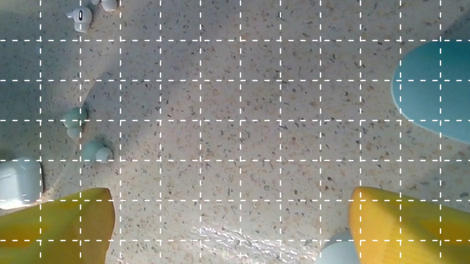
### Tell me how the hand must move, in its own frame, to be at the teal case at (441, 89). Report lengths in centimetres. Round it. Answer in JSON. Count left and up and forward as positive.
{"left_cm": -9, "up_cm": 1, "forward_cm": 5}

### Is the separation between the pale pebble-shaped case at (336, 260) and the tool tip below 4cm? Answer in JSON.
{"result": false}

